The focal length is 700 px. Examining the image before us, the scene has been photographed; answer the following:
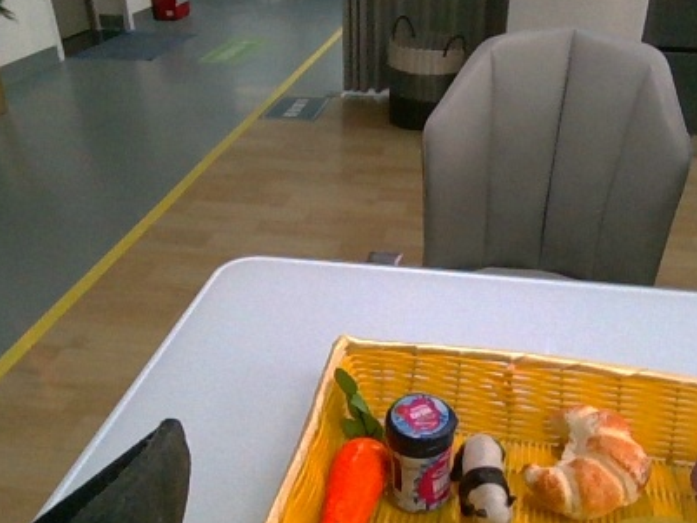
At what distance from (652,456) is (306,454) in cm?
28.0

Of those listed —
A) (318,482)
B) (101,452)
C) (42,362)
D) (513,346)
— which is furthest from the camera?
(42,362)

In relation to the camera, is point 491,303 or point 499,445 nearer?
point 499,445

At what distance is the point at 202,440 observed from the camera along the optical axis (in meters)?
0.597

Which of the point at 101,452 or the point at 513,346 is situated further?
the point at 513,346

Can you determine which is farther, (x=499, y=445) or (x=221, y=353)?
(x=221, y=353)

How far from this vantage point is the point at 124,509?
8.1cm

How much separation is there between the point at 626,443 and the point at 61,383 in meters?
1.650

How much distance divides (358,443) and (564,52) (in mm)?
803

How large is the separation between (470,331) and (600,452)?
257mm

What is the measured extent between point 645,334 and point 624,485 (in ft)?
0.926

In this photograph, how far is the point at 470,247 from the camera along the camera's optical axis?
1232mm

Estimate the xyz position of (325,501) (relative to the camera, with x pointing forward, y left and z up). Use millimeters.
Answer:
(472, 15, -166)

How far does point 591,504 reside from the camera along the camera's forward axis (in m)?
0.462

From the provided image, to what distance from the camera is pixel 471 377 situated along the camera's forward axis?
0.559 metres

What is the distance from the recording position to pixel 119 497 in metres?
0.082

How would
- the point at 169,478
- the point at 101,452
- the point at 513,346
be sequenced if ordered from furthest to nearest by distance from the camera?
1. the point at 513,346
2. the point at 101,452
3. the point at 169,478

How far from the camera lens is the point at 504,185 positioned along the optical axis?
1.163 metres

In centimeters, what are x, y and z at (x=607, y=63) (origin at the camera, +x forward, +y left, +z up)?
(104.4, -39.4, 30.1)

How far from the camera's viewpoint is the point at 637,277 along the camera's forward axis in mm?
1093

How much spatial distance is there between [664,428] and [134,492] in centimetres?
53.5

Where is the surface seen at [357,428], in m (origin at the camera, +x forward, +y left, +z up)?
(0.523, -0.007, -0.127)

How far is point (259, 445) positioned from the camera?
1.922 feet
